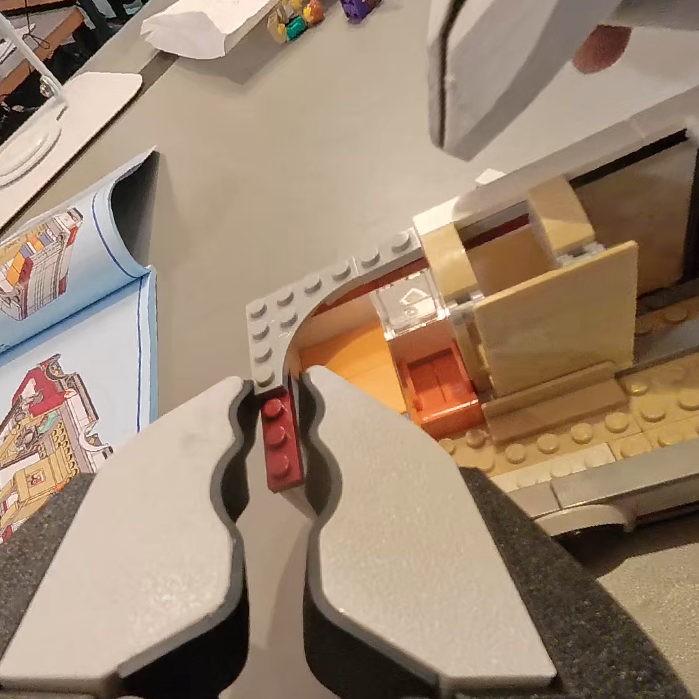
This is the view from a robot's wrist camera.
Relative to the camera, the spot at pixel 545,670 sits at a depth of 0.06 meters.
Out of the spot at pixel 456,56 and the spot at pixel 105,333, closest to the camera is the spot at pixel 456,56.
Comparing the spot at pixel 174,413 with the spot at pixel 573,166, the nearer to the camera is the spot at pixel 174,413.
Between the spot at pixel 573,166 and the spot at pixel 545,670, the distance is 0.11 meters.
